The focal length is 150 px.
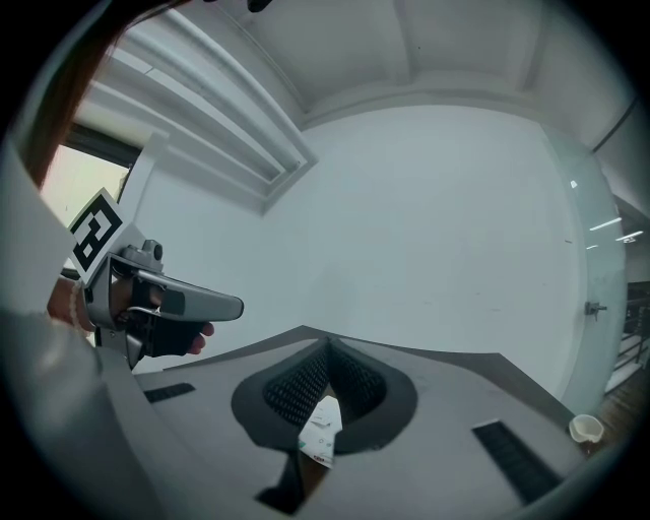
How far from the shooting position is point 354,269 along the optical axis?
944mm

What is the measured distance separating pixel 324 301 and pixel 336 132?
149.7 cm

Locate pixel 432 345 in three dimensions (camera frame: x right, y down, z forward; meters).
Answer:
(0.572, 0.461, 0.689)

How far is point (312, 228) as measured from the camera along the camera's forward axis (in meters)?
1.12

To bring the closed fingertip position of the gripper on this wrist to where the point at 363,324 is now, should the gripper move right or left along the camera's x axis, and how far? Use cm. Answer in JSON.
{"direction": "right", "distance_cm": 21.6}

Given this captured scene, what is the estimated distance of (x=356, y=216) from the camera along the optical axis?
991 mm

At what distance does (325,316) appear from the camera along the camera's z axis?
0.98 m

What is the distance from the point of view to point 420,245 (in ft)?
2.63

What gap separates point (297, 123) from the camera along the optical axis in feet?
4.97

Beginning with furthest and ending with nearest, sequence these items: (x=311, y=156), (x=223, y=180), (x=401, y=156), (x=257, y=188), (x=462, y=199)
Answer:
1. (x=257, y=188)
2. (x=311, y=156)
3. (x=223, y=180)
4. (x=401, y=156)
5. (x=462, y=199)

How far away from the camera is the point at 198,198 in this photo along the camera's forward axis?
847mm

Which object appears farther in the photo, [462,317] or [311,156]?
[311,156]

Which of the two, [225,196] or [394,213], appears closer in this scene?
[394,213]

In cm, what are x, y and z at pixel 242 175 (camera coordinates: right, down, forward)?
(-76.5, -77.5, 116.1)

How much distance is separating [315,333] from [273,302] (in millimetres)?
467

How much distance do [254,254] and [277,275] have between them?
0.35 meters

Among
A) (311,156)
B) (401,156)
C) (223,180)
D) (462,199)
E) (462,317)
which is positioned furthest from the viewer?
(311,156)

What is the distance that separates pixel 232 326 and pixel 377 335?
1086 mm

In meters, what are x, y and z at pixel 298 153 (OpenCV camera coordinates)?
(-0.279, -1.007, 1.246)

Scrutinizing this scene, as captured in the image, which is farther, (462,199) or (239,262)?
(239,262)

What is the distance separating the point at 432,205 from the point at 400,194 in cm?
20.8

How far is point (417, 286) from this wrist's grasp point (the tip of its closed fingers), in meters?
0.84

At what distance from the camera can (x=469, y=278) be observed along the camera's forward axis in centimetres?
66.1

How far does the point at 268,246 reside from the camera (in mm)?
1290

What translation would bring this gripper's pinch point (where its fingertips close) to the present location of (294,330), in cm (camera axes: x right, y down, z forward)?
(-20.6, 37.8, 80.1)

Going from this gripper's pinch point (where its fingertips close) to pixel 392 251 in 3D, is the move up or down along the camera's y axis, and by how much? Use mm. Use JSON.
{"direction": "up", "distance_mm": 116}

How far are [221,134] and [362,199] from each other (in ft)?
4.00
